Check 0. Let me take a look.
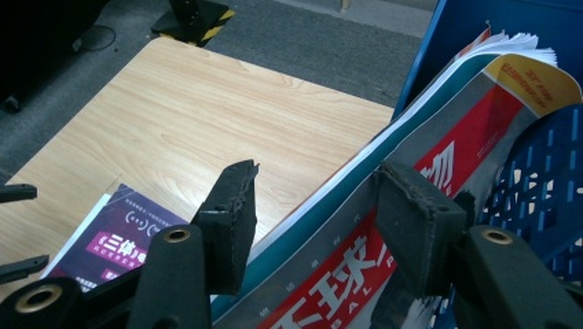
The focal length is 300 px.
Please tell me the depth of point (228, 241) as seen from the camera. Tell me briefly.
Estimated at 0.07 m.
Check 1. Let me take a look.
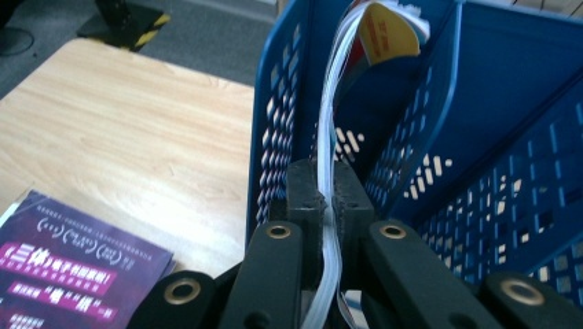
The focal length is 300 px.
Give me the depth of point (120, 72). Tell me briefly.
The depth is 0.50 m.
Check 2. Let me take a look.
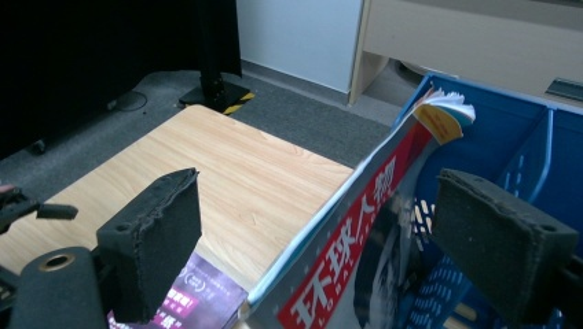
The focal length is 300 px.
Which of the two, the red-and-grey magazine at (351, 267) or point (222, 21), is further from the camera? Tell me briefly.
Point (222, 21).
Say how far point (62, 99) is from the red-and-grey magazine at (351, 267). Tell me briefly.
1.68 m or so.
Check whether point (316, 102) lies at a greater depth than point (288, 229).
Yes
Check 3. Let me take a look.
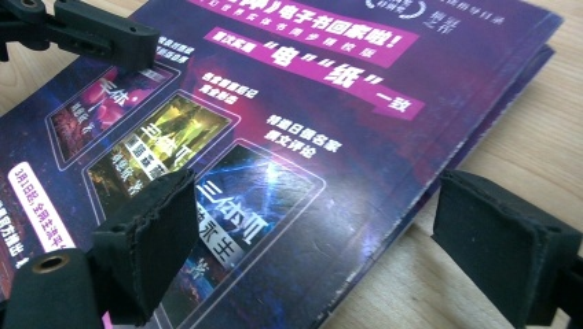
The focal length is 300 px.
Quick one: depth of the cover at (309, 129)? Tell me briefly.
Looks like 0.12 m.
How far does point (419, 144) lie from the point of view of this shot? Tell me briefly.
That's 0.11 m.
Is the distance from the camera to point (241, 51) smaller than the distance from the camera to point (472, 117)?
No
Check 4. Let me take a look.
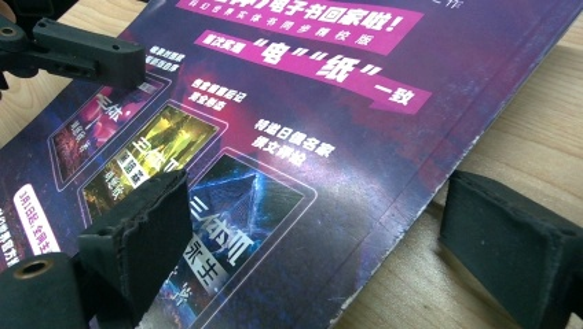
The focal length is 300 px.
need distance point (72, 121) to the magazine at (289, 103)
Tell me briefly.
~0.12 m
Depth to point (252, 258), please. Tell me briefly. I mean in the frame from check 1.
Around 0.06 m.
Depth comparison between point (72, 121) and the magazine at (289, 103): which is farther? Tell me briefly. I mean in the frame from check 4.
Point (72, 121) is the more distant one.
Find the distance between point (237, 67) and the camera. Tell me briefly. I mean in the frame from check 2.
Approximately 1.60 m.
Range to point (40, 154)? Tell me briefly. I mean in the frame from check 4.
It's 0.15 m away.
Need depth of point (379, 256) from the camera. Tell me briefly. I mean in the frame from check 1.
The depth is 0.06 m.
